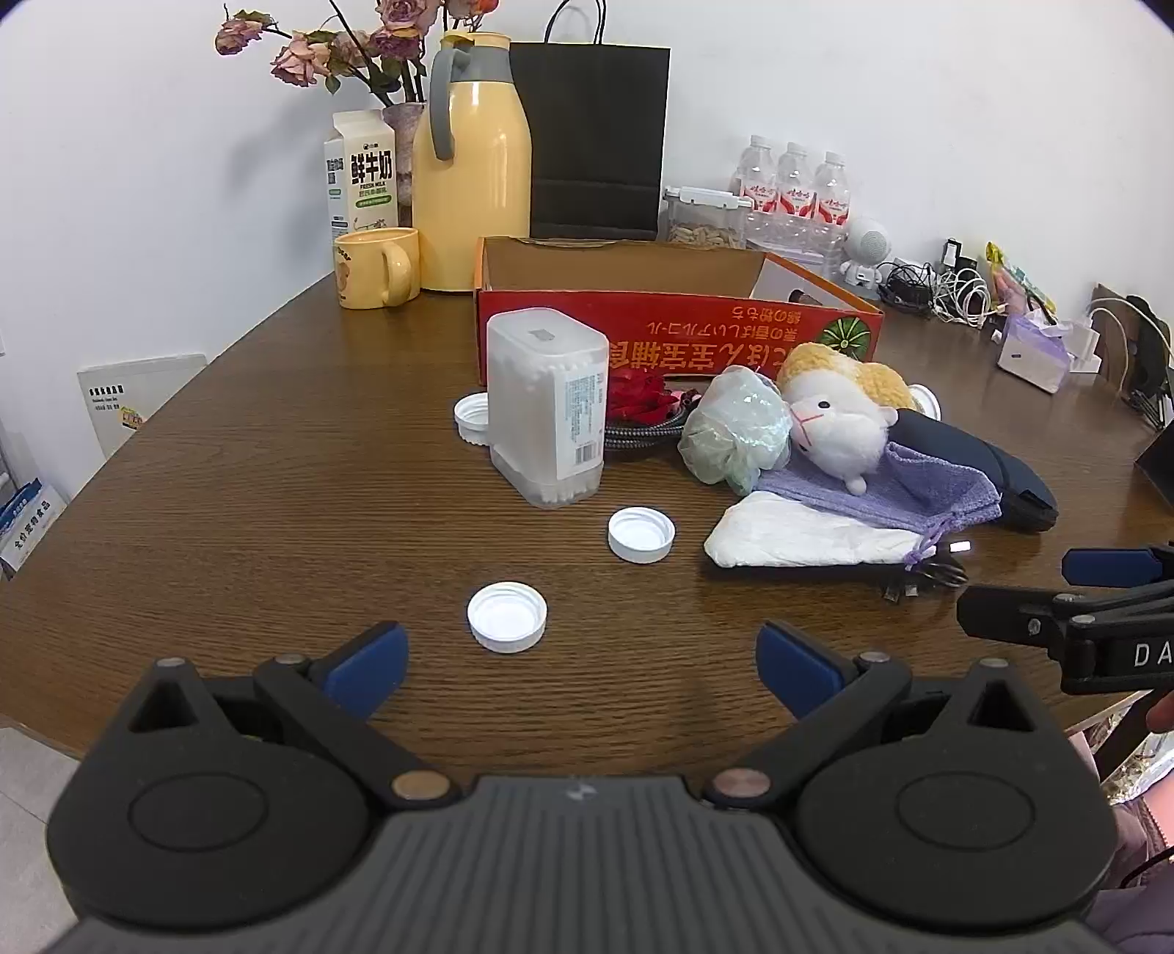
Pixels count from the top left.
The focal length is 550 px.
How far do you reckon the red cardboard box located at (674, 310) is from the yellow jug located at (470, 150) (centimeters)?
32.4 cm.
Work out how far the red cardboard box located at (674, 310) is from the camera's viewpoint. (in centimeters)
36.3 cm.
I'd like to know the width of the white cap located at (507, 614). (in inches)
1.2 in.
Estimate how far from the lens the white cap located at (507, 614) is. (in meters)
0.204 m.
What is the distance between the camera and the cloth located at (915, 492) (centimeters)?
25.9 cm.
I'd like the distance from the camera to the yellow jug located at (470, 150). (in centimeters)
49.2 cm.
